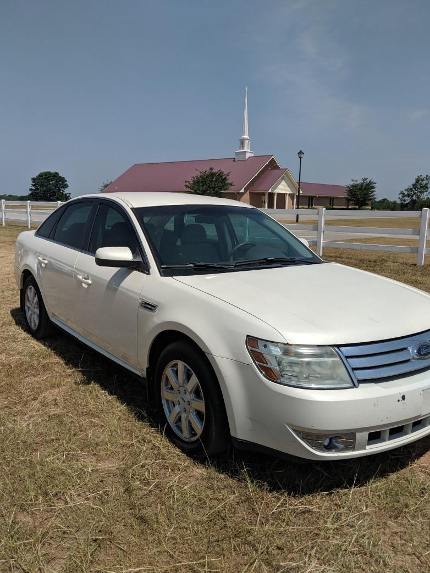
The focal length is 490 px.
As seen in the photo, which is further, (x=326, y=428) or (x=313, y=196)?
(x=313, y=196)

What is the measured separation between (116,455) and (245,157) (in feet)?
183

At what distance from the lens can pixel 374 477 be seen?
2874 millimetres

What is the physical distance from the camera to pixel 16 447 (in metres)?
3.14

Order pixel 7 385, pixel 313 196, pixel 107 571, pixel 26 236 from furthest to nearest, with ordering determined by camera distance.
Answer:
pixel 313 196 → pixel 26 236 → pixel 7 385 → pixel 107 571

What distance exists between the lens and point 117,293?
357 centimetres

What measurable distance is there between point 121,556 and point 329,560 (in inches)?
37.3

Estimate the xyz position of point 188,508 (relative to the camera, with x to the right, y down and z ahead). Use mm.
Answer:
(-140, 1165, 2567)

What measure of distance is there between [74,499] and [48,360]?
2.31 meters

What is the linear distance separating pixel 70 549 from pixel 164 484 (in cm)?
64

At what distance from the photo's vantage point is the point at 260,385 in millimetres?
2487

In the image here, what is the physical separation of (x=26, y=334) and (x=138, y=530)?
12.1 ft

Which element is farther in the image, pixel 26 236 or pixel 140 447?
pixel 26 236

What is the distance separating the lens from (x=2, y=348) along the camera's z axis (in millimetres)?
5105

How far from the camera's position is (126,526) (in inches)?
96.0

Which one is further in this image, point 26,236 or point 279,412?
point 26,236

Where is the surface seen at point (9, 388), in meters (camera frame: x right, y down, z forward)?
(-1.72, 0.86, 4.12)

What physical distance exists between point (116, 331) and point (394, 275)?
750 cm

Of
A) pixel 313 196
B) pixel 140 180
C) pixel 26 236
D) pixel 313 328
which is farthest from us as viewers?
pixel 313 196

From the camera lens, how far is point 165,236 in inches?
145

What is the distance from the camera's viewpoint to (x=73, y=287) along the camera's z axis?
166 inches

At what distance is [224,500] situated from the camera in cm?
264

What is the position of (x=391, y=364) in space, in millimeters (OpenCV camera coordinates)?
(922, 407, 2567)
